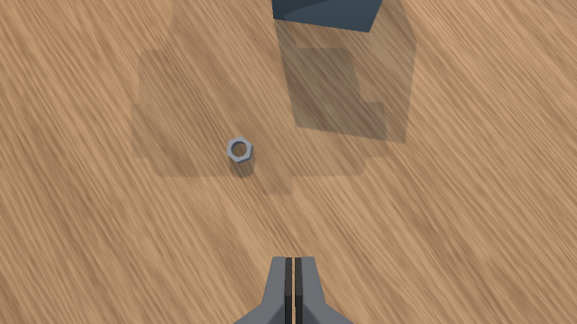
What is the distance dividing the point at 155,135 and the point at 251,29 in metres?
0.09

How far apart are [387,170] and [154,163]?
0.427 feet

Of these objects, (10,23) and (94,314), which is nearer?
(94,314)

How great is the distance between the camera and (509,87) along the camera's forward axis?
0.611 feet

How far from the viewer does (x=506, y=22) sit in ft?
0.63

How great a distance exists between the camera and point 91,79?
0.625 ft

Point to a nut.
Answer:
(239,141)

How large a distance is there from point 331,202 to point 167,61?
0.13m

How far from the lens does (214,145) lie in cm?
18.3

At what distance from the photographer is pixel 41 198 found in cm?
18.0

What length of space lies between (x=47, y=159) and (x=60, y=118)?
2.5 centimetres

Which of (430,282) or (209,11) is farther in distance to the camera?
(209,11)

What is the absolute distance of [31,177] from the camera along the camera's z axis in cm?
18.2

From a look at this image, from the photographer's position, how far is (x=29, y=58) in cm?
19.3

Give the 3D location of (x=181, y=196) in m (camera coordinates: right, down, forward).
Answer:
(-0.059, 0.019, 0.179)

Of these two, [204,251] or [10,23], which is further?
[10,23]

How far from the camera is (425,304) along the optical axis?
16.9 centimetres

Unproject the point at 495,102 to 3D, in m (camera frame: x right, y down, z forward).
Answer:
(0.118, -0.034, 0.185)
